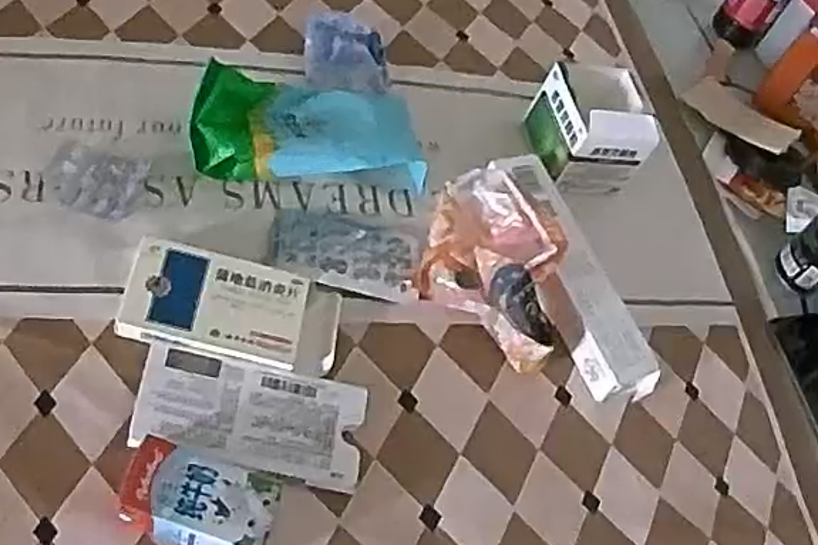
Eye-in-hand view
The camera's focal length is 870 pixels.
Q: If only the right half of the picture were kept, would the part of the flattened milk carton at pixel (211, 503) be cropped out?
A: yes
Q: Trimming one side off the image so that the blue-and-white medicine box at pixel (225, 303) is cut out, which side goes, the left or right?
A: left
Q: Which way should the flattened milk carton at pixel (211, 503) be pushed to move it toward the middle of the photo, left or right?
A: right
